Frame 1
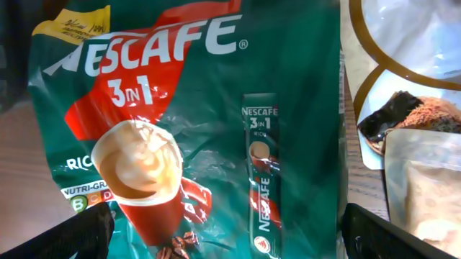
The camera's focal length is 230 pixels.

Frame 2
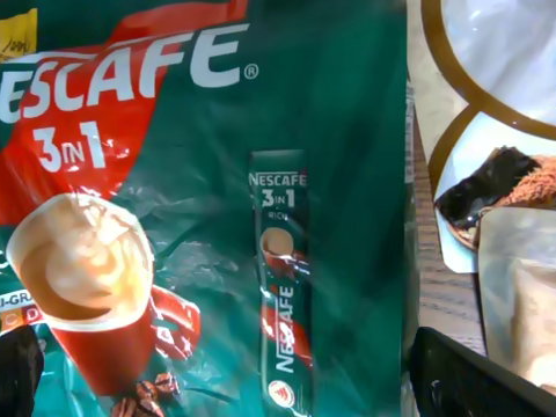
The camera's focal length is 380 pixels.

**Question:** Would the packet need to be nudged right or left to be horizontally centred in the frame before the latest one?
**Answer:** left

